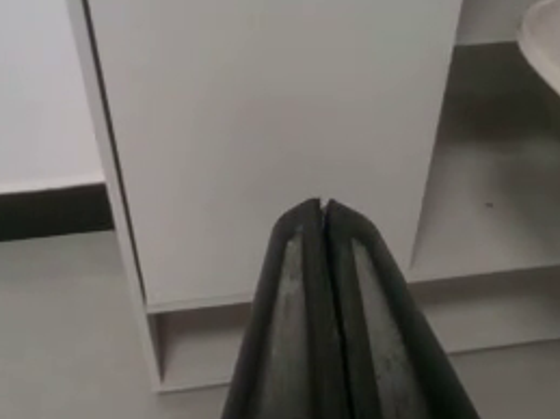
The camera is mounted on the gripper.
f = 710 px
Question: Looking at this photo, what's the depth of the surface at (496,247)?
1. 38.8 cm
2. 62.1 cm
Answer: 2. 62.1 cm

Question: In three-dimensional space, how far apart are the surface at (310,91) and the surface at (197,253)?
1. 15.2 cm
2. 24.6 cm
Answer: 1. 15.2 cm

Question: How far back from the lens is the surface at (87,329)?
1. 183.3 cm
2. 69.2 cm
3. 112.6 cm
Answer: 2. 69.2 cm

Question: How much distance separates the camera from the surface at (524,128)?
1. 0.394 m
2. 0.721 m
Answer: 2. 0.721 m

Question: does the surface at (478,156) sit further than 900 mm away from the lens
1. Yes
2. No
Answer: 2. No

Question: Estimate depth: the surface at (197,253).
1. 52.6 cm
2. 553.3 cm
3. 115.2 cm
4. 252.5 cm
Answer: 1. 52.6 cm

